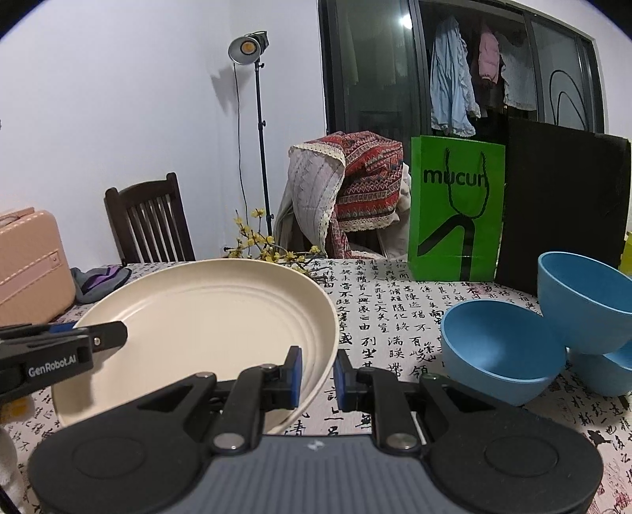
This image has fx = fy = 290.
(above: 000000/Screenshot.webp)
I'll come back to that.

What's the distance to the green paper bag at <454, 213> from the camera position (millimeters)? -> Around 483 mm
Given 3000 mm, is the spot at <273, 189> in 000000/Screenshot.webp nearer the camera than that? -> Yes
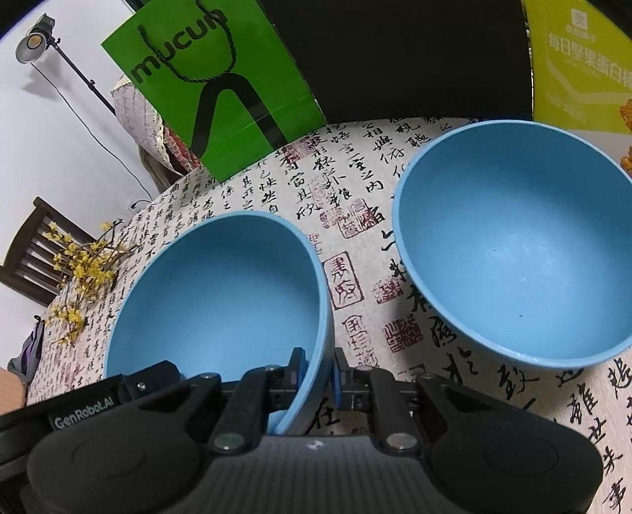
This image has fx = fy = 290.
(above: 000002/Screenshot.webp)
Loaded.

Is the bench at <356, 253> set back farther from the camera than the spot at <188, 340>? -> Yes
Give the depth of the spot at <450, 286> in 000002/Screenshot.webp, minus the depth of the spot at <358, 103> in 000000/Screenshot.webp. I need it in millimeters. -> -1548 mm
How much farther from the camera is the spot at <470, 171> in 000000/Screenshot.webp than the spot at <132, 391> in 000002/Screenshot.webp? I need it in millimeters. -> 316 mm
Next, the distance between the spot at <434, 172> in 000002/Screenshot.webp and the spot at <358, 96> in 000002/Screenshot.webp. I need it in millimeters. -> Around 207 mm
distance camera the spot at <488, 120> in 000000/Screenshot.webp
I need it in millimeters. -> Around 2202 mm
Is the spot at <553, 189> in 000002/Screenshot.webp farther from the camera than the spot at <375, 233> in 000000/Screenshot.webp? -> No
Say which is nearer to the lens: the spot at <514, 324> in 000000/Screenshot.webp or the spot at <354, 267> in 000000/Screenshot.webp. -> The spot at <514, 324> in 000000/Screenshot.webp
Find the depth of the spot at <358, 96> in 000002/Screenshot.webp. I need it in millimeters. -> Around 291 mm
